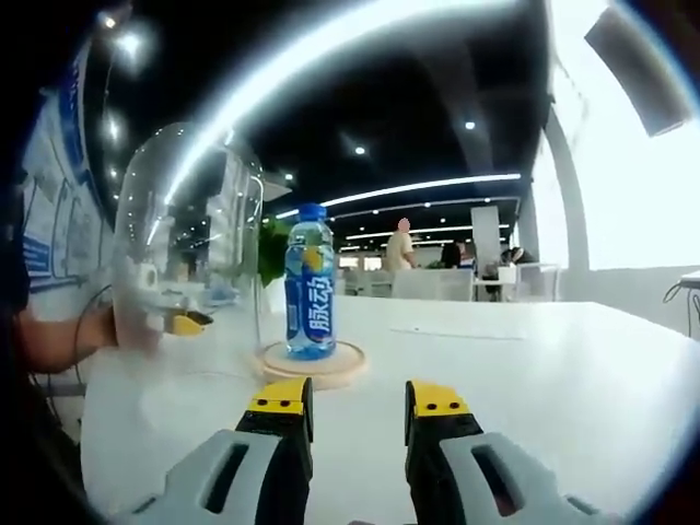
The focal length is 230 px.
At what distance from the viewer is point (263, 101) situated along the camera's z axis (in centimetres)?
197.4

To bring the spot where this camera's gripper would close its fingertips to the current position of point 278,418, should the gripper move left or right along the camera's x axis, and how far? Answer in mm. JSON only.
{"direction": "left", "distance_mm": 41}

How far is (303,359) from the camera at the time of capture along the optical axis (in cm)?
27.6

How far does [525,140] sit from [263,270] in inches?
145.53

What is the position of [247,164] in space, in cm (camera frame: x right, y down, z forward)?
(-10.0, -9.4, 17.5)

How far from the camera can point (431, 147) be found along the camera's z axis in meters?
2.910

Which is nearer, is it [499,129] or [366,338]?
[366,338]

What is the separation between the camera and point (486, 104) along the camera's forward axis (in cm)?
191.5

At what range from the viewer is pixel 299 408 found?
76mm

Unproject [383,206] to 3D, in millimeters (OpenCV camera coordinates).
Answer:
(514, -1372, 4880)

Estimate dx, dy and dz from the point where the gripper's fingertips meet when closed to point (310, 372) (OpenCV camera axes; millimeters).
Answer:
(-67, 61, 111)

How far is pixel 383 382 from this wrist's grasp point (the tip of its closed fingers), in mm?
147

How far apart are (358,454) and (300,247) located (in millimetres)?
241

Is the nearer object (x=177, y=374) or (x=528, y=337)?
(x=177, y=374)

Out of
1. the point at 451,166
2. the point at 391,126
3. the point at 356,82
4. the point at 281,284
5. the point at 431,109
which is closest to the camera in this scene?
the point at 281,284

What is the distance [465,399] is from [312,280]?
22.4cm

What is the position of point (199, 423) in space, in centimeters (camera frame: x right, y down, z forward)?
(-13.4, 13.0, 12.5)

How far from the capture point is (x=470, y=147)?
2767mm

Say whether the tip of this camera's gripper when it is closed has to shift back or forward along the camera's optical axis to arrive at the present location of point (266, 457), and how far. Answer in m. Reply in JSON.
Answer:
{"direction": "back", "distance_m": 0.081}

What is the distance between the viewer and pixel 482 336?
412 millimetres

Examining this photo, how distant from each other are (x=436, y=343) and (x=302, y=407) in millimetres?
364

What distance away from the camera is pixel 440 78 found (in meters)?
1.689

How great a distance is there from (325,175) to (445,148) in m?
2.052

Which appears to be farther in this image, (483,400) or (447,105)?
(447,105)

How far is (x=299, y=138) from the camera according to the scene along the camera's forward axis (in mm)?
2752

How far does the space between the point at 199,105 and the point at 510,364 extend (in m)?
3.217

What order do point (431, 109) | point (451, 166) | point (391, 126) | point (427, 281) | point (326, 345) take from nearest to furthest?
point (326, 345) < point (427, 281) < point (431, 109) < point (391, 126) < point (451, 166)
